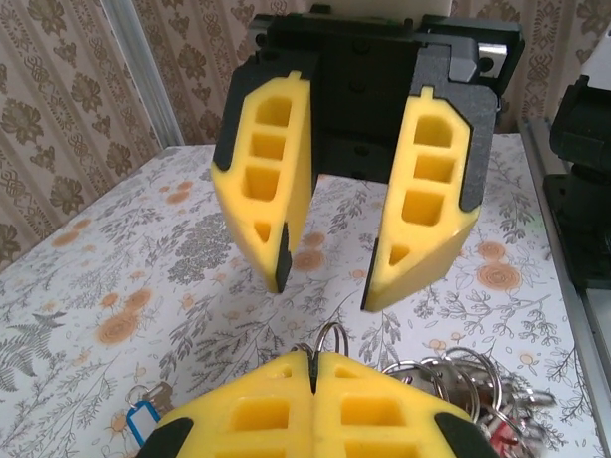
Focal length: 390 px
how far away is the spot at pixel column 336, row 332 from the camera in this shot 14.1 in
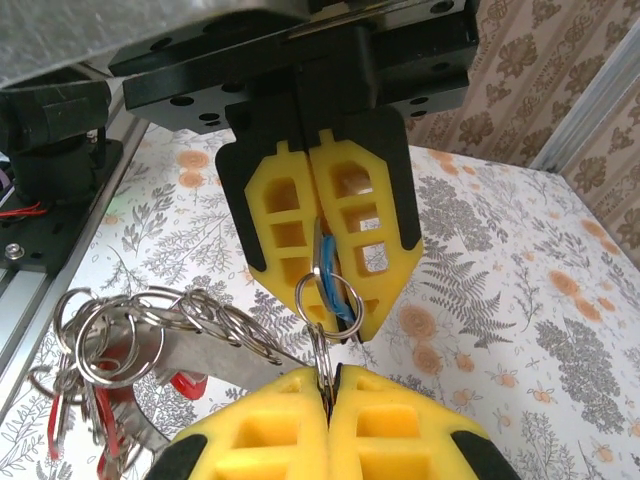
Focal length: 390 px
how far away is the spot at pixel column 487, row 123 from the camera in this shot 28.8 in
